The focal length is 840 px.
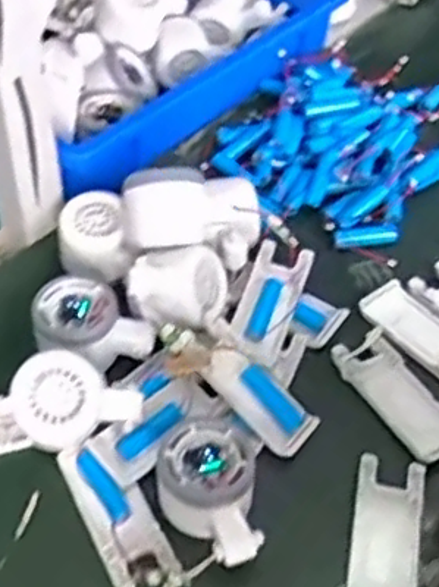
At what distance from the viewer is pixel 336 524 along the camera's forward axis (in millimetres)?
523

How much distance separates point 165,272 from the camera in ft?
1.864

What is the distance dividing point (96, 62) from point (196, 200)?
0.649 feet

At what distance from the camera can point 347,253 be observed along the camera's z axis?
0.688 metres

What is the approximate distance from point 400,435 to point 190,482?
160 millimetres

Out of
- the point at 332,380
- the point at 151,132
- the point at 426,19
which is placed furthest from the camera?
the point at 426,19

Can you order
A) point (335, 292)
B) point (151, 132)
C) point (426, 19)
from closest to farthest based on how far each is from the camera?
point (335, 292) → point (151, 132) → point (426, 19)

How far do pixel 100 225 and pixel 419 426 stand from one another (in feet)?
0.887

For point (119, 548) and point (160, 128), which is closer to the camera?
point (119, 548)

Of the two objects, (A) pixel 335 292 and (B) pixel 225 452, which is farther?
(A) pixel 335 292

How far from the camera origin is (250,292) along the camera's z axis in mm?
624

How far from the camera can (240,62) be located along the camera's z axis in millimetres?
801

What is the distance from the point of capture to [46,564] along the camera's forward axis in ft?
1.642

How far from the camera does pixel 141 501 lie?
1.727 ft

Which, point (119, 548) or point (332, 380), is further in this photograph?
point (332, 380)

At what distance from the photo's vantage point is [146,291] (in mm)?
569

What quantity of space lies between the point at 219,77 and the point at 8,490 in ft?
1.442

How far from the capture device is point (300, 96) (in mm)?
762

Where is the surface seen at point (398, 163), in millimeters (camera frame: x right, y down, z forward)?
(151, -111, 737)

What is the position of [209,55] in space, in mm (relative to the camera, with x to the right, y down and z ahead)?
(-11, -232, 825)

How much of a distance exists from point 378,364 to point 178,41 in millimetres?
383

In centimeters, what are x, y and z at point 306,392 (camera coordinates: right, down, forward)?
(5.9, 6.9, 59.0)

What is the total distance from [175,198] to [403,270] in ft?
0.660
